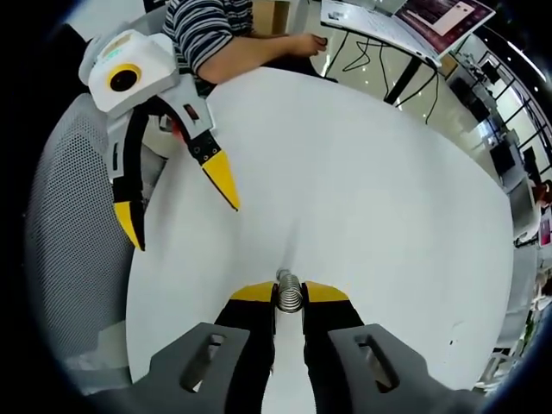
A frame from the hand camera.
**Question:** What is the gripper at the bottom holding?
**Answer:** A metal coil spring

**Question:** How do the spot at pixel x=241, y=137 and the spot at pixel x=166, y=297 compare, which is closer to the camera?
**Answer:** spot at pixel x=166, y=297

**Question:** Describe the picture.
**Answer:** A gripper with yellow-tipped jaws holds a small metal coil over a white table, with a second similar gripper at the left and a person in a striped top seated beyond the table.

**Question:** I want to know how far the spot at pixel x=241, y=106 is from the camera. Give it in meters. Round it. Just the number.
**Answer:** 0.26

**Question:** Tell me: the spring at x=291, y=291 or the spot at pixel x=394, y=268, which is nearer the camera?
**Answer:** spring at x=291, y=291

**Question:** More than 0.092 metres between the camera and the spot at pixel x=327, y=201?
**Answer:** yes

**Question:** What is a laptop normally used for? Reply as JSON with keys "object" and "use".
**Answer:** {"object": "laptop", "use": "computing tasks such as working, browsing and writing"}

